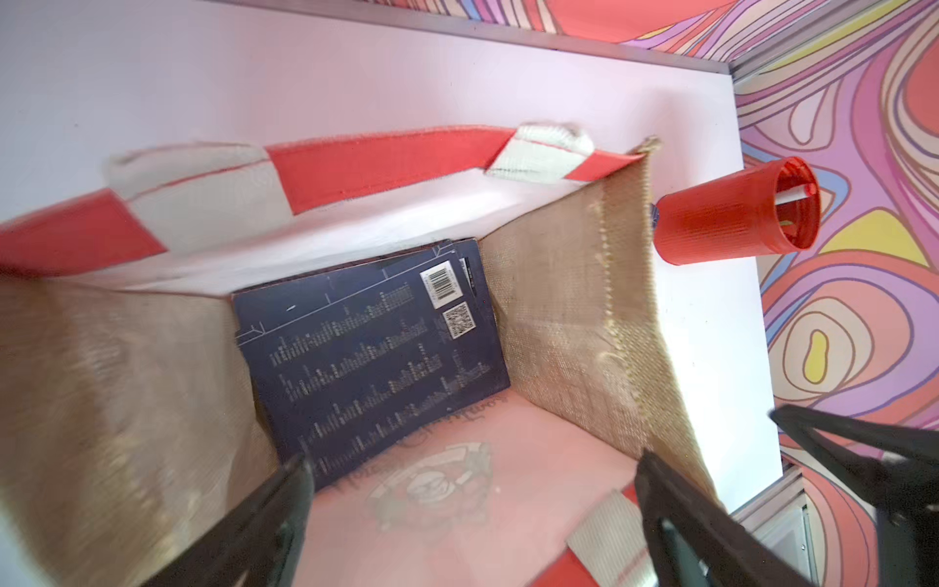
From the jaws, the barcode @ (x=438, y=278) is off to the left as seen in the photo.
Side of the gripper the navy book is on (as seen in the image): left
